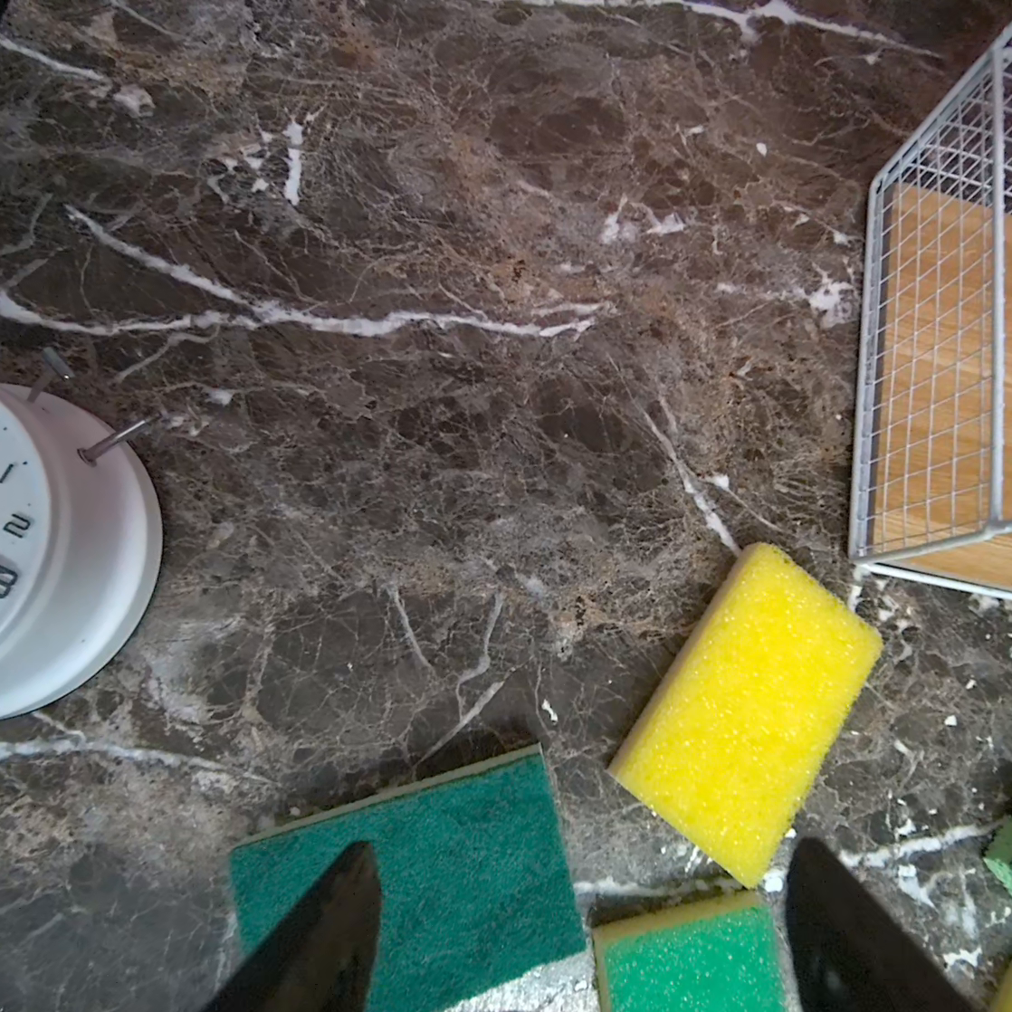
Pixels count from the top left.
Q1. If a scanner bar swept this photo starting at its right side, which would it pass over later, the yellow sponge at (725, 749) or the green sponge at (478, 918)?
[a] the yellow sponge [b] the green sponge
A1. b

Q2. If the yellow sponge at (725, 749) were pushed directly away from the centre of the photo, which way would it move in the image, right or left?
[a] right [b] left
A2. a

